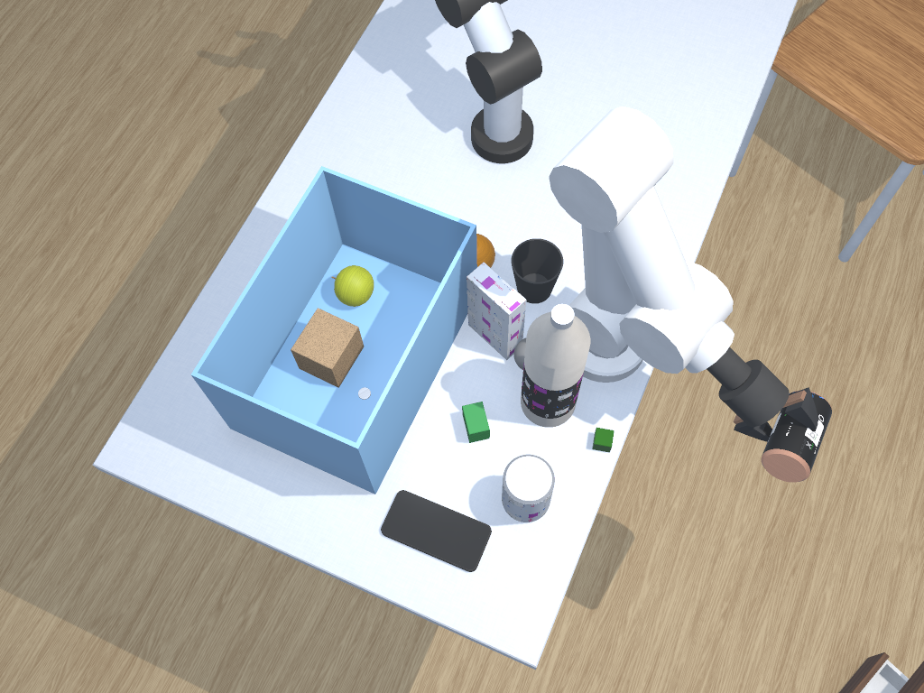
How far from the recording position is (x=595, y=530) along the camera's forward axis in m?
2.192

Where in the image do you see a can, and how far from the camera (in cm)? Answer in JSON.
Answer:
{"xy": [527, 487], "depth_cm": 133.0}

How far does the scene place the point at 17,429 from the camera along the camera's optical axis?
2329 millimetres

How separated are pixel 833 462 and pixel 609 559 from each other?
59.4cm

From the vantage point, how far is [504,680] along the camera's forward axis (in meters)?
2.058

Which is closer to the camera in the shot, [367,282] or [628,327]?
[628,327]

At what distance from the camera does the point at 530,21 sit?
72.22 inches

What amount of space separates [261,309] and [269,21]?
175.3cm

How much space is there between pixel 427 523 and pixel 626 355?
1.347 feet

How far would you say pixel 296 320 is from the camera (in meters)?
1.564

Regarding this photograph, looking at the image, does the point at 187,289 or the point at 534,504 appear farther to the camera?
the point at 187,289

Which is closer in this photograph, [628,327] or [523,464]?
[628,327]

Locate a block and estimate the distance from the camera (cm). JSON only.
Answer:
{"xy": [475, 421], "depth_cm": 144.5}

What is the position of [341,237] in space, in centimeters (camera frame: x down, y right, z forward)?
(-18.6, -20.6, 160.9)

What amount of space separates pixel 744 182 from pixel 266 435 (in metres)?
1.690

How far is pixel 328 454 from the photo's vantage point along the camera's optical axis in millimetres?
1346

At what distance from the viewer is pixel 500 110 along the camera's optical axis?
1.594m

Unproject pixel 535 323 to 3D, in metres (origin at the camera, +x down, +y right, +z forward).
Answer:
(-0.032, 0.101, 1.286)

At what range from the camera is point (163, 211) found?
2588mm
